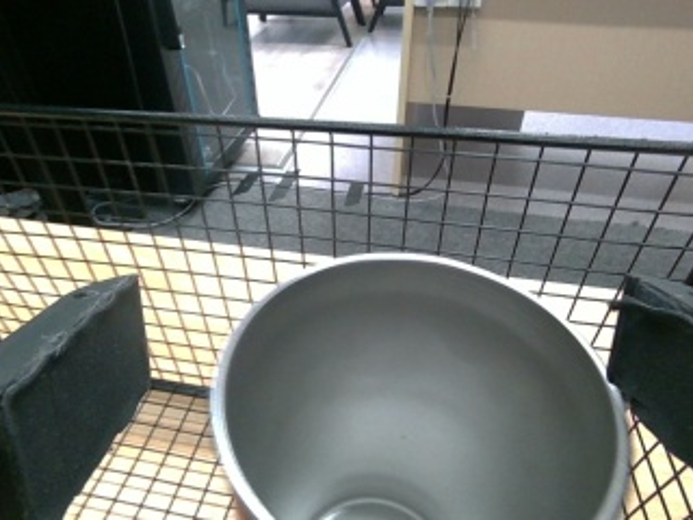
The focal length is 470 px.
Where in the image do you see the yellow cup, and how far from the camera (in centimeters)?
I don't see the yellow cup anywhere in the frame.
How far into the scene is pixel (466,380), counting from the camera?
14.6 centimeters.
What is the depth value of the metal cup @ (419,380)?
About 15.3 centimeters.
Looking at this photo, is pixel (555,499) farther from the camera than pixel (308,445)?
Nope.
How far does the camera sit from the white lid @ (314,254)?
I'd need a view that shows the white lid, and this one doesn't.
